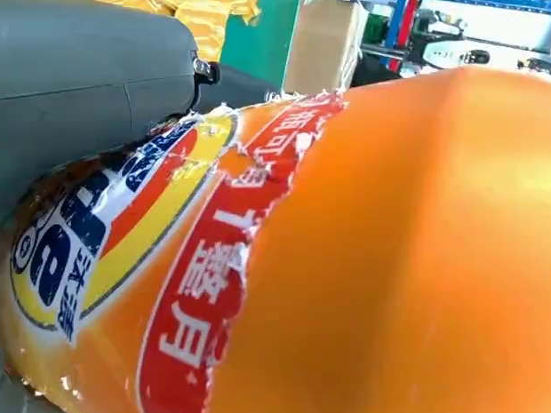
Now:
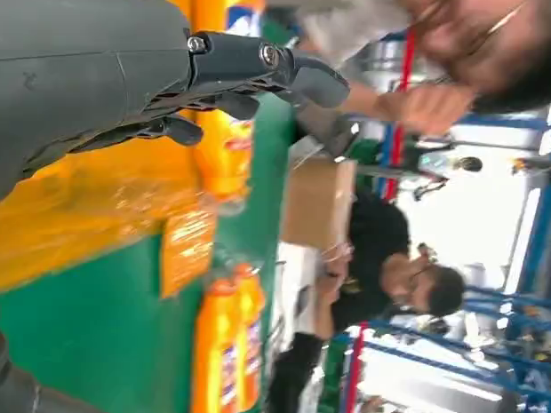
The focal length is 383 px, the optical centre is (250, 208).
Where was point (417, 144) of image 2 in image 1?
[424, 33]
